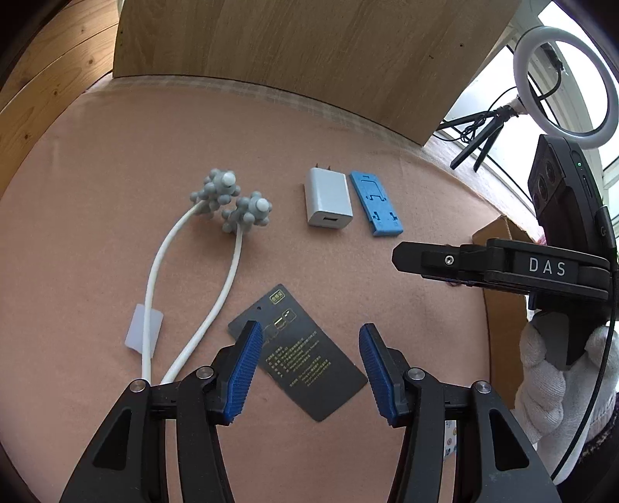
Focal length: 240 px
**Question:** Find the depth of the black card located at (302, 356). Answer in a sentence.
**Answer:** The camera is 15.0 centimetres from the black card located at (302, 356).

**Question:** So how far away from us is the blue phone stand located at (375, 205) in this picture? Answer in a sentence.
**Answer:** The blue phone stand located at (375, 205) sits about 22.3 centimetres away.

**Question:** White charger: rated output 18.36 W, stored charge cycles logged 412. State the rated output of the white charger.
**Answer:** 18.36 W

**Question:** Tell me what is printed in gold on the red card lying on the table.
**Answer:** The card is dark grey or black rather than red, and it has small lines of gold text and a little diagram on it.

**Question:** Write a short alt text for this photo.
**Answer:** Gripper jaws over a tan table with small household items

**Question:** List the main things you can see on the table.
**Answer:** Knobbly grey massager with white arms, white charger, blue plastic piece, dark card, cardboard box

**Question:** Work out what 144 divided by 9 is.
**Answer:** 144 divided by 9 is 16.

